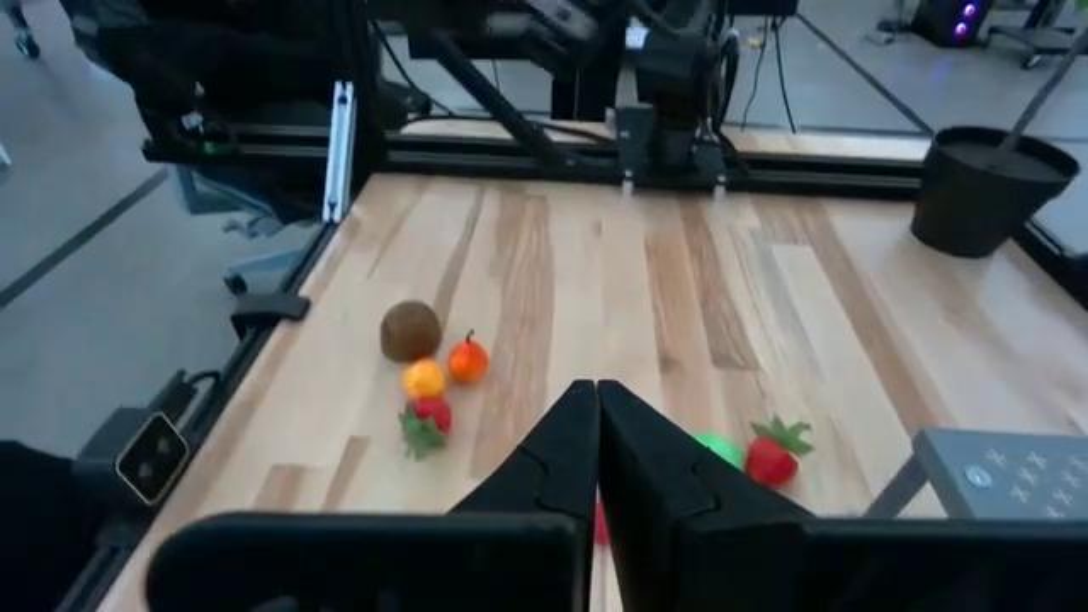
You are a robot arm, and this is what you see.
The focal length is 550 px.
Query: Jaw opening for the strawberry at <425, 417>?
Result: 33 mm
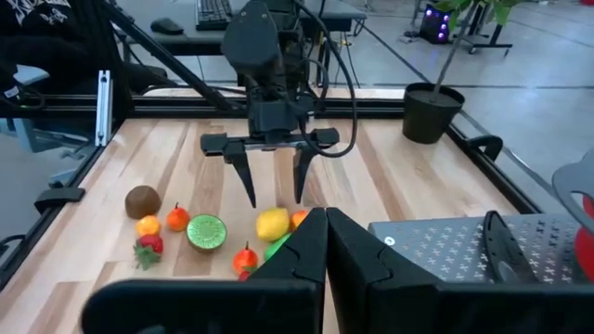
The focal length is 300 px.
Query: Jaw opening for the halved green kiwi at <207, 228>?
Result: 50 mm
